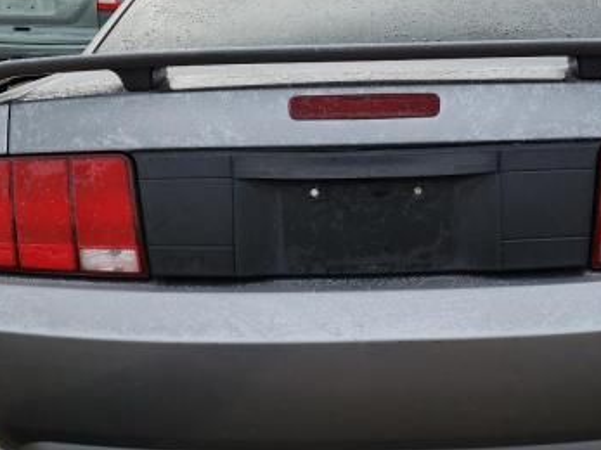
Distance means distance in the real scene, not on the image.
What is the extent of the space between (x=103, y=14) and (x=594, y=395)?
322 inches

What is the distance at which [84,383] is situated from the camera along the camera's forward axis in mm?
1785

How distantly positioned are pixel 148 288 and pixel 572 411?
2.96 ft

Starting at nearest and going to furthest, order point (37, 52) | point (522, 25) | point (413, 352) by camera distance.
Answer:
point (413, 352)
point (522, 25)
point (37, 52)

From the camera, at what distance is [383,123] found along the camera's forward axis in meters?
1.71

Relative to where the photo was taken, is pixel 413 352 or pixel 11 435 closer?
pixel 413 352

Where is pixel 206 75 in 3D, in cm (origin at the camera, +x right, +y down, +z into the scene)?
(-20, -33, 193)

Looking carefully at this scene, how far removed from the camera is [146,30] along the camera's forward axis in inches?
102

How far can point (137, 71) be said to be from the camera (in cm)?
182

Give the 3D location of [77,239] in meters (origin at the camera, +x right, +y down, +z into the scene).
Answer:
(-0.46, 0.03, 1.84)

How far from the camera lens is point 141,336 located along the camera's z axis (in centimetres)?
174

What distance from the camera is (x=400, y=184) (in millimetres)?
1721

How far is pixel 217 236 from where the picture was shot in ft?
5.79

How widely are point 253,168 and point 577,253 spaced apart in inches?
26.9

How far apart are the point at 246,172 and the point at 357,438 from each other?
0.59 metres

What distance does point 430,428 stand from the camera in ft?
5.61

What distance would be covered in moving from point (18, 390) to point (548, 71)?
1305 millimetres

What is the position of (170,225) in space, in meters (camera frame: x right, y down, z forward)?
(-0.26, 0.00, 1.79)

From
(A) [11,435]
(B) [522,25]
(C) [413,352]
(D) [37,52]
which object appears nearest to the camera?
(C) [413,352]

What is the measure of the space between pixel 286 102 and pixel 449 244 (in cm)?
44

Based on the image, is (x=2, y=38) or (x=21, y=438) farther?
(x=2, y=38)

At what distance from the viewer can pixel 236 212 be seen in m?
1.76
